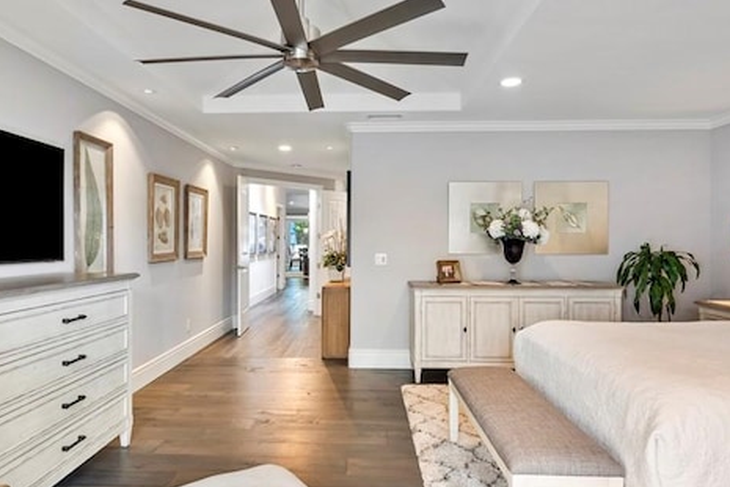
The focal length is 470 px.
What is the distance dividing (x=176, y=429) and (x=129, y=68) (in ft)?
8.05

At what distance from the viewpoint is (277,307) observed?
345 inches

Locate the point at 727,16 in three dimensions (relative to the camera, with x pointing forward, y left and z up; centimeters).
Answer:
(244, -186, 117)

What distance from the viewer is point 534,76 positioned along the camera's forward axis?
328cm

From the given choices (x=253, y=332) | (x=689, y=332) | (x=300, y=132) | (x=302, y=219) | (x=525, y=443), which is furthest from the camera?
(x=302, y=219)

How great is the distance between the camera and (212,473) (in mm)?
2623

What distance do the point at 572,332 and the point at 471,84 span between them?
2.01 metres

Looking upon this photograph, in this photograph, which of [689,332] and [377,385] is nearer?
[689,332]

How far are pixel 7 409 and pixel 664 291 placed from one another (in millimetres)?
4683

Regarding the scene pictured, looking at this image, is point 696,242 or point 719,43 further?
point 696,242

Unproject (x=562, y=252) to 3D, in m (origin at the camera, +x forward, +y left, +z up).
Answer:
(4.70, -1.93, -0.08)

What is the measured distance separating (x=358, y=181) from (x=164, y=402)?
2591 mm

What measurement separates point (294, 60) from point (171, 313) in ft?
11.2

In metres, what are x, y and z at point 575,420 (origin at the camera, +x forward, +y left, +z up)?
(2.18, -0.94, -0.79)

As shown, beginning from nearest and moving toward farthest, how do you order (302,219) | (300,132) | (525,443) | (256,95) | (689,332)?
(525,443)
(689,332)
(256,95)
(300,132)
(302,219)

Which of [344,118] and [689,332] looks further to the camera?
[344,118]

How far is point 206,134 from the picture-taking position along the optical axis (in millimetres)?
4903

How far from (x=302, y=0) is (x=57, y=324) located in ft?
6.27

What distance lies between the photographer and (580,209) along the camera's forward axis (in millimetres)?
4676

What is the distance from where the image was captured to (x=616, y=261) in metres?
4.70

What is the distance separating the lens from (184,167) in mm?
4913

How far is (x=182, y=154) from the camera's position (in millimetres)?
4864

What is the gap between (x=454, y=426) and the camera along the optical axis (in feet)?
9.89
